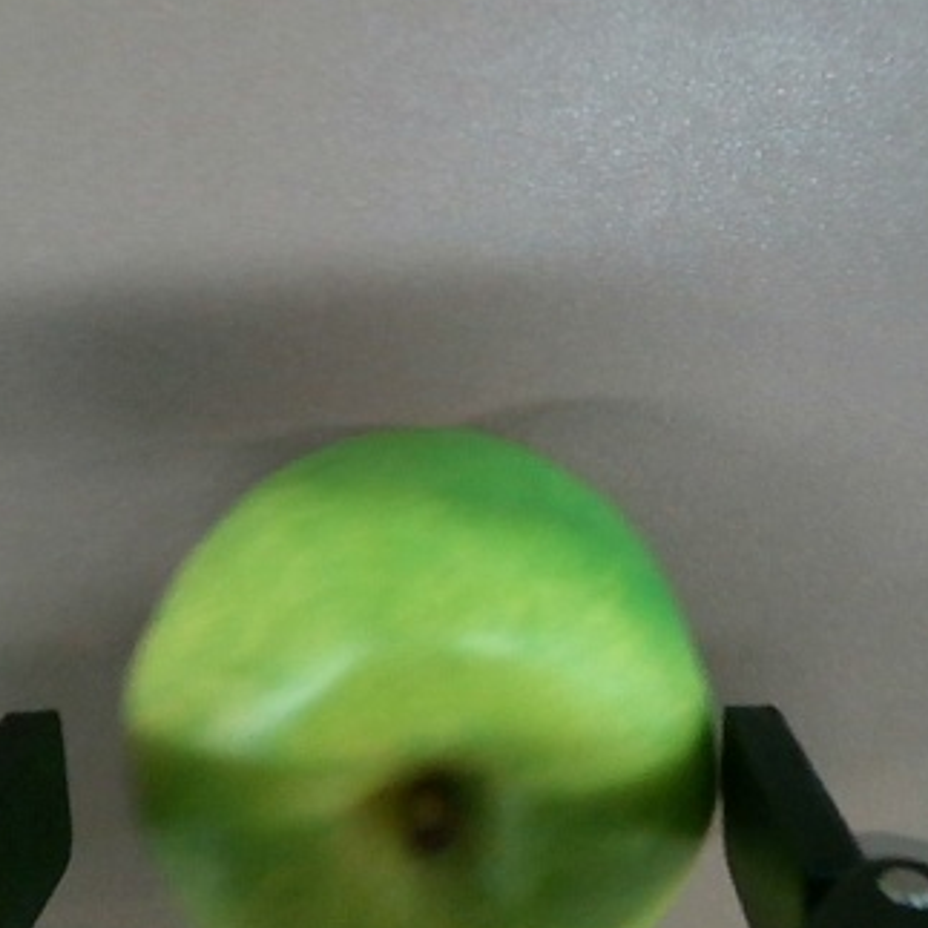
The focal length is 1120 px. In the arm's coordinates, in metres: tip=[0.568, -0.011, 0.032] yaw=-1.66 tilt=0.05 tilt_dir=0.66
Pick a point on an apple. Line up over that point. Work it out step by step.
Apple: pixel (418, 711)
Where the gripper would land: (393, 731)
Offset right in the picture ~ 0.007 m
Offset up in the picture ~ 0.017 m
Picture right, in the arm's axes = (cos(yaw), sin(yaw)) = (cos(-1.66), sin(-1.66)) = (-0.089, -0.996)
Picture up, in the arm's axes = (-sin(yaw), cos(yaw)) = (0.996, -0.089)
Move = offset right * picture right + offset up * picture up = 0.007 * (-0.089, -0.996) + 0.017 * (0.996, -0.089) = (0.016, -0.008) m
New position = tip + move = (0.568, -0.011) + (0.016, -0.008) = (0.584, -0.019) m
Length of the move = sqrt(0.016**2 + (-0.008)**2) = 0.018 m
Already lined up (within 0.02 m)? 0.018 < 0.02, so yes
